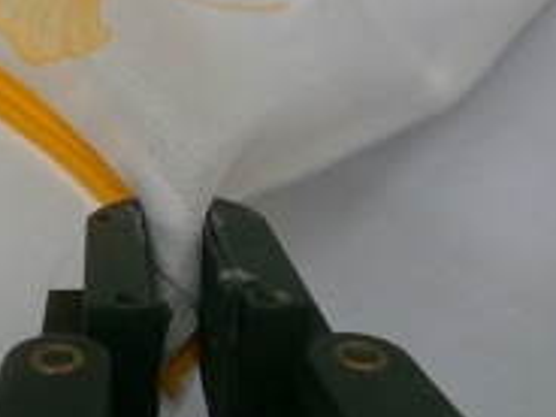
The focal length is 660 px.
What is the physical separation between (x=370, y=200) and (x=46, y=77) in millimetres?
73

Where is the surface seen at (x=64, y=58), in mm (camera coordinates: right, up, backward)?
(-45, 32, -134)

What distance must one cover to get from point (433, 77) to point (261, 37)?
0.110ft

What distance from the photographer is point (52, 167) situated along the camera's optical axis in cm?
14.1

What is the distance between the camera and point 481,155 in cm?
14.5

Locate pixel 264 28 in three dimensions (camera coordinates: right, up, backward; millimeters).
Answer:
(-4, 37, -139)

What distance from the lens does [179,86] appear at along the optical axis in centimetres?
12.2

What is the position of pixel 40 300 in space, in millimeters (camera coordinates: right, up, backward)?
(-50, -19, -131)

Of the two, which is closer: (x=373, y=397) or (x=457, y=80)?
(x=373, y=397)

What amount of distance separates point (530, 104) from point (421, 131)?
0.03 metres

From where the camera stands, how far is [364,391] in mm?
67

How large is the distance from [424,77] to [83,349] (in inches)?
3.46

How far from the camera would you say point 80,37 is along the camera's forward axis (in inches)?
5.33

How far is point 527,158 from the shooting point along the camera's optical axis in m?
0.14

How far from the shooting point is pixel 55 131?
0.14m

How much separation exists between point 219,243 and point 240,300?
0.62 inches

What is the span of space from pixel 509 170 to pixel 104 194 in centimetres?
8.1

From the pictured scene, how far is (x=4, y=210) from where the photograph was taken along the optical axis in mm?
140

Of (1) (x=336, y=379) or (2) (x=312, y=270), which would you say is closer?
(1) (x=336, y=379)

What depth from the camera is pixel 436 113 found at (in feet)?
0.44

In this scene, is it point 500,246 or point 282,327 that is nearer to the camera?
point 282,327
